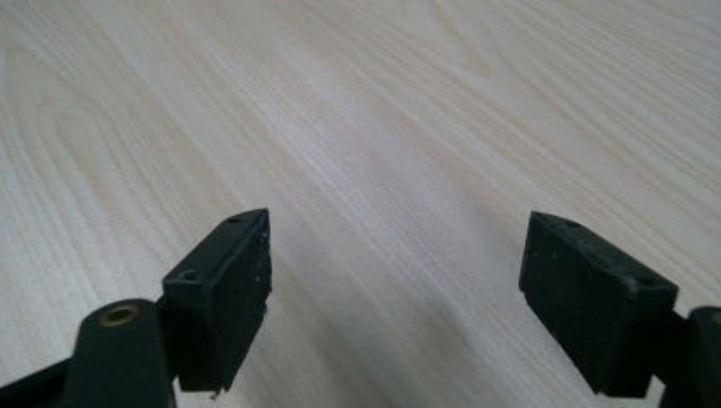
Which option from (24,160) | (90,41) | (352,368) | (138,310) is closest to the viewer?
(138,310)

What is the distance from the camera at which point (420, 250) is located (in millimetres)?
138

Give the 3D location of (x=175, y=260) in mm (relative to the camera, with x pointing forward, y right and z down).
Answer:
(131, -65, 20)

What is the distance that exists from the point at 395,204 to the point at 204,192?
0.242 ft

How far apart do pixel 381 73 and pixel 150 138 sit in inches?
4.12

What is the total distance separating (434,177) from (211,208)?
0.290 ft

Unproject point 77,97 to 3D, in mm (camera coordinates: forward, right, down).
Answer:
(156, -121, -45)

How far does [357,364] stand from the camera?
120 millimetres

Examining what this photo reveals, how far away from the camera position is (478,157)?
15.7 cm

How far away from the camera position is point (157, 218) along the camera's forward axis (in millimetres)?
137

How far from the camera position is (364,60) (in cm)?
17.6

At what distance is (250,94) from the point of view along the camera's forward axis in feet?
0.536

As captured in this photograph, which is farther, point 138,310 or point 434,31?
point 434,31

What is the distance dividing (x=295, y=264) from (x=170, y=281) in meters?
0.070

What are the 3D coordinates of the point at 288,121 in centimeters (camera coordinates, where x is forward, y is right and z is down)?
(15.9, -3.1, -3.5)

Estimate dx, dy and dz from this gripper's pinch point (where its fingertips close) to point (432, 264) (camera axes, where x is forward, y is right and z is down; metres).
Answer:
(0.024, 0.018, 0.016)

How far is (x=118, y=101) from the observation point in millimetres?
157

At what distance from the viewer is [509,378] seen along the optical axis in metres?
0.122

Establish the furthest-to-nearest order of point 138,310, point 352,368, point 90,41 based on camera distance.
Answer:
point 90,41
point 352,368
point 138,310

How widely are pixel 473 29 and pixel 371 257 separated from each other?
0.135 meters

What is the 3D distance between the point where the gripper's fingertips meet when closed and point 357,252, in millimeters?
28

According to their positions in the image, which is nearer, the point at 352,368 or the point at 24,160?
the point at 352,368

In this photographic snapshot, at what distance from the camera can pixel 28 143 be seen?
0.146 metres

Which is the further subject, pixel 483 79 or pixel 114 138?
pixel 483 79

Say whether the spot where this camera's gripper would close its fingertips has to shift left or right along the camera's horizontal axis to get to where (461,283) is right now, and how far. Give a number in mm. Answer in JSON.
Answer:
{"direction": "right", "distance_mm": 28}

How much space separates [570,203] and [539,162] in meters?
0.021

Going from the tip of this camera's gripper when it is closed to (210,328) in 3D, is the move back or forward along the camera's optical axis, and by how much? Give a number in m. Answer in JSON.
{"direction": "back", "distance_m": 0.047}
